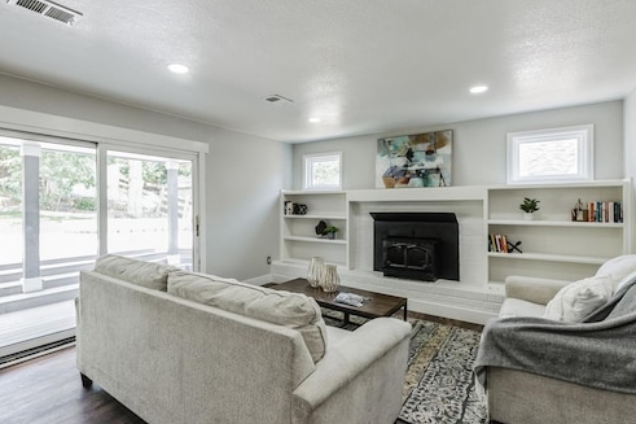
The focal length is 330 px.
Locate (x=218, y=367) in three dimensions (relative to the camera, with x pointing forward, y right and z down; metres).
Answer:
(1.47, -0.46, 0.70)

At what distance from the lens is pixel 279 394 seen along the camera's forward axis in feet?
4.25

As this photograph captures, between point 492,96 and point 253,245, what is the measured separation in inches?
147

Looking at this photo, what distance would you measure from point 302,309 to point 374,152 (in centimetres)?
414

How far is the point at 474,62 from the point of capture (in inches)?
107

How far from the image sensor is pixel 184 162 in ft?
14.0

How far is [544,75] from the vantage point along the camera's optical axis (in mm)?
3030

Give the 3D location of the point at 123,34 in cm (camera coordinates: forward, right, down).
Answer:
(209, -128, -116)

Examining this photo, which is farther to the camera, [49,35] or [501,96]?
[501,96]

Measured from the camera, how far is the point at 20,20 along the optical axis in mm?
1890

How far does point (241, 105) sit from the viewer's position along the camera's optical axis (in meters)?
3.71

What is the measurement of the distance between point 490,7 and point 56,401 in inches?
145

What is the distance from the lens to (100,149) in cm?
334

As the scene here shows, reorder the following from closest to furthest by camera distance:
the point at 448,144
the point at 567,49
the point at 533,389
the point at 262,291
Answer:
1. the point at 262,291
2. the point at 533,389
3. the point at 567,49
4. the point at 448,144

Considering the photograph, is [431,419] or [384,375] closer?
[384,375]

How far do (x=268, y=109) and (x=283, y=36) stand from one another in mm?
1703

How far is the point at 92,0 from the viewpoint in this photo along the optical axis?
173 centimetres

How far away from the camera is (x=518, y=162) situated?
14.1 feet

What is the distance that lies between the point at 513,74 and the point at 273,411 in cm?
317

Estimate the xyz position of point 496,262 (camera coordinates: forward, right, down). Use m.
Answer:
(4.39, 2.23, 0.64)

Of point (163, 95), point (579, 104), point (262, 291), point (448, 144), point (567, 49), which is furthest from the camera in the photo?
point (448, 144)

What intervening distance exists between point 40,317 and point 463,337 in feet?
13.6

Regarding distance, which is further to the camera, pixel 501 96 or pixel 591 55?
pixel 501 96
